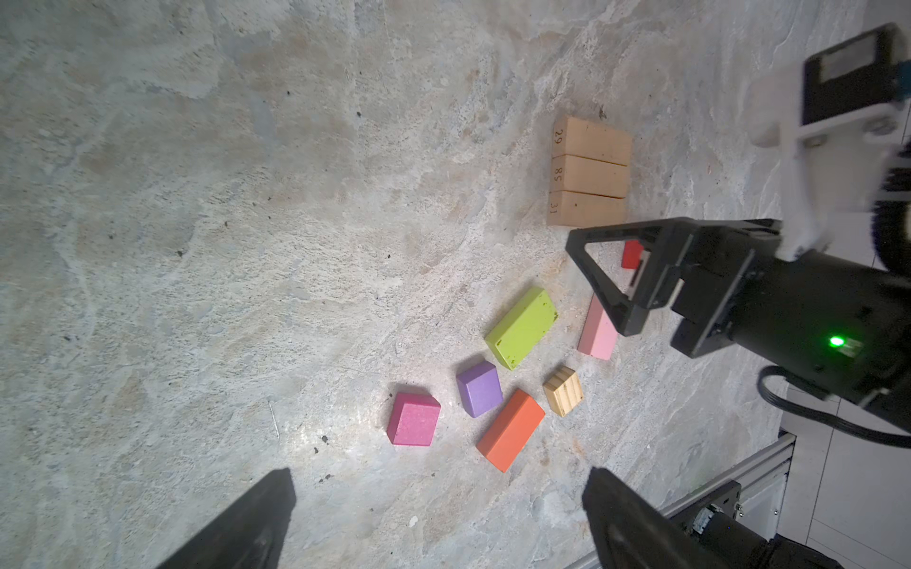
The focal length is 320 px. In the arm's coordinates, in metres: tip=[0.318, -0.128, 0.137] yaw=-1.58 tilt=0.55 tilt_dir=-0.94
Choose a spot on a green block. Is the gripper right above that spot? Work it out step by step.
Green block: pixel (521, 327)
Spot straight below the gripper: (349, 358)
Error right in the image ≈ 0.130 m
Error up in the image ≈ 0.009 m
Image right, in the arm's axes = (cos(yaw), sin(yaw)) = (cos(-1.58), sin(-1.58)) = (-0.009, -1.000)
Image up, in the arm's axes = (-sin(yaw), cos(yaw)) = (1.000, -0.009)
Move = error right × image right + error up × image up = 0.130 × (-0.009, -1.000) + 0.009 × (1.000, -0.009) = (0.008, -0.130) m
Goal = tip + move = (0.318, -0.128) + (0.008, -0.130) = (0.326, -0.258) m
Distance to move = √(0.008² + (-0.130)²) = 0.130 m
Lined up (within 0.02 m)? 0.130 ≥ 0.02, so no
